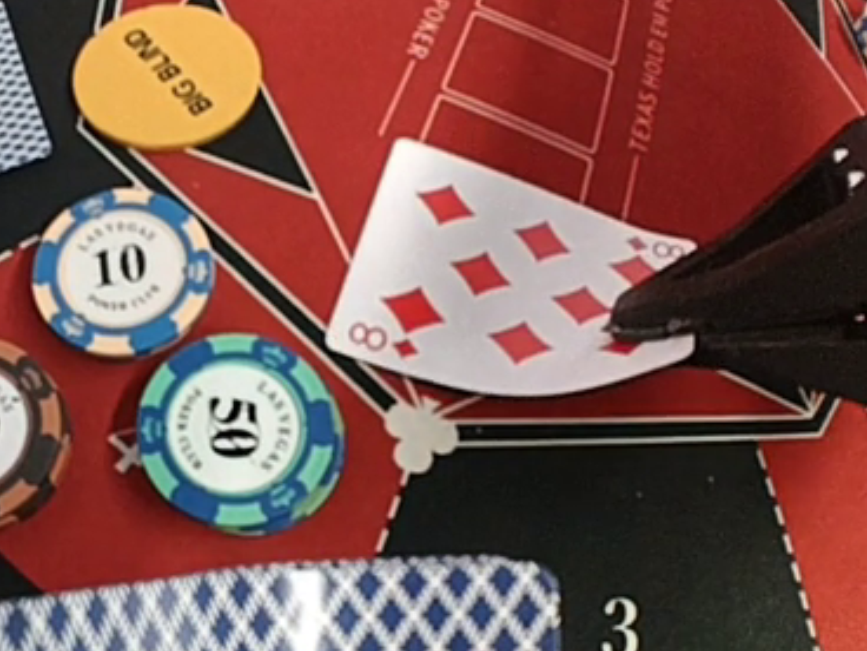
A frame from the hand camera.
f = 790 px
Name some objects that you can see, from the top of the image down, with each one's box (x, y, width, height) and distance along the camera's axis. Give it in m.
- blue poker chip: [33, 186, 181, 173]; 0.166 m
- blue poker chip: [137, 333, 207, 200]; 0.158 m

